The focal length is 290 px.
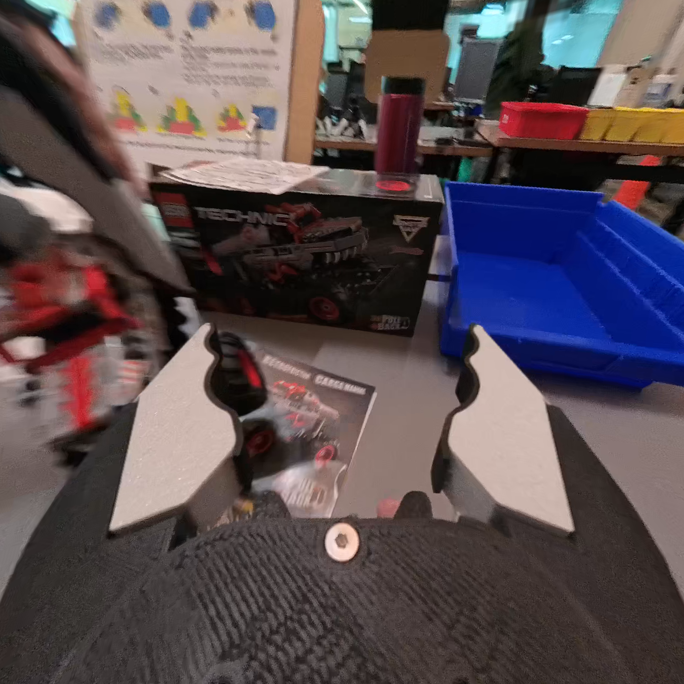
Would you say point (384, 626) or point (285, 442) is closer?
point (384, 626)

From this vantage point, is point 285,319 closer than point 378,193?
No

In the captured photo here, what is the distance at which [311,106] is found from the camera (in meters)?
0.327

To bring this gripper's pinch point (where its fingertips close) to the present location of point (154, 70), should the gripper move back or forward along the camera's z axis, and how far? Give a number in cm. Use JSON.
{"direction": "forward", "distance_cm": 19.9}

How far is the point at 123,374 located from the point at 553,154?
1878mm

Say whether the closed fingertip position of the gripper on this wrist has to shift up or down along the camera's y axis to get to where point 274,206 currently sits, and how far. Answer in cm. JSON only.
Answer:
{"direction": "up", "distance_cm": 10.4}

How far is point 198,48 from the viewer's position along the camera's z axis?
1.099ft

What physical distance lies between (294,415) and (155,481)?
0.600 ft

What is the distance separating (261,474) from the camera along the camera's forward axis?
206mm

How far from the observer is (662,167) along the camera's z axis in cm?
130.6

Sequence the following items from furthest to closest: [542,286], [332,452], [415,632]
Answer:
[542,286] → [332,452] → [415,632]

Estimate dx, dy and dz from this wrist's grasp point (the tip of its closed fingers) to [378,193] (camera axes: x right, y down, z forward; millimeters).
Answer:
(31, -111, 90)

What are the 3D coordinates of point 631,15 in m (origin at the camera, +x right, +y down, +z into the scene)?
(4.506, -5.089, 4.473)

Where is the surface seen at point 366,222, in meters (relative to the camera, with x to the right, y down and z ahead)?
(0.021, -0.103, 0.246)

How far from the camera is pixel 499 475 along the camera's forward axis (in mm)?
65

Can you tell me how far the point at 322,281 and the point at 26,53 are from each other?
0.702 ft

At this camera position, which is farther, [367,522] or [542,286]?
[542,286]

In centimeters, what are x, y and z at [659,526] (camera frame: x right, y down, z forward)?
(20.6, 11.9, 18.5)

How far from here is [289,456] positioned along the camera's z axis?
216 millimetres

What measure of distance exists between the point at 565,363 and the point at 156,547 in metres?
0.308

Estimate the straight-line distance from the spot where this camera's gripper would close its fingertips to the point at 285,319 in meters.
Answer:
0.195

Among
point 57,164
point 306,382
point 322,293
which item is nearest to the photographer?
point 57,164

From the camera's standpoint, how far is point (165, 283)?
175mm

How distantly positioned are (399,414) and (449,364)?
8.5 centimetres

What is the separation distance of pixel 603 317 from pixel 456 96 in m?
2.453

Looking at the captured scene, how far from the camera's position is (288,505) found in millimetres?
191

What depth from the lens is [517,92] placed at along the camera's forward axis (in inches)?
100.44
